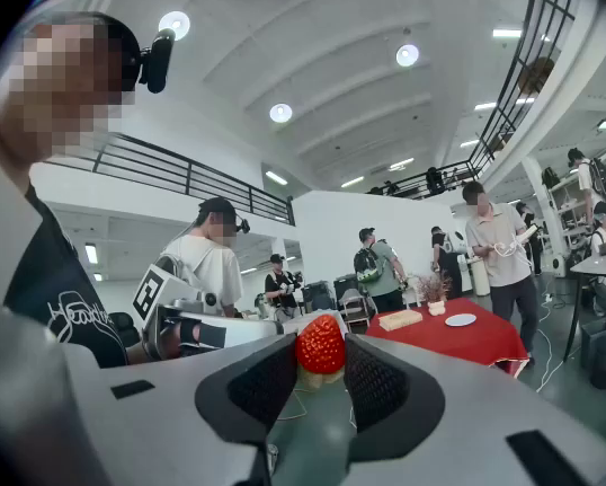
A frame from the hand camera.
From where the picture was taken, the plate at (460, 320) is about 0.6 m away.
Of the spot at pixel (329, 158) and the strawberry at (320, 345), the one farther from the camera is the spot at pixel (329, 158).
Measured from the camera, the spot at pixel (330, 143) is 5.5 m away.
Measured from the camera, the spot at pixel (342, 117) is 4.6 m away.
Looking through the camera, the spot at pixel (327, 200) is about 4.6 m away.
